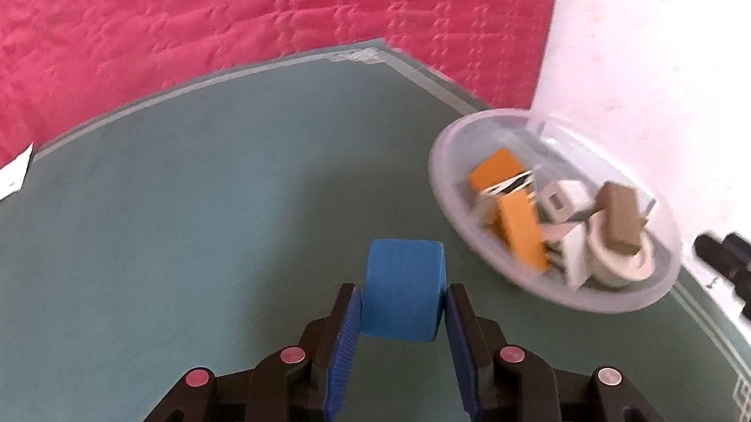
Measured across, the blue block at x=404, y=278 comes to 30 mm.
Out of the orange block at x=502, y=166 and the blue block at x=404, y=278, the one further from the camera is the orange block.
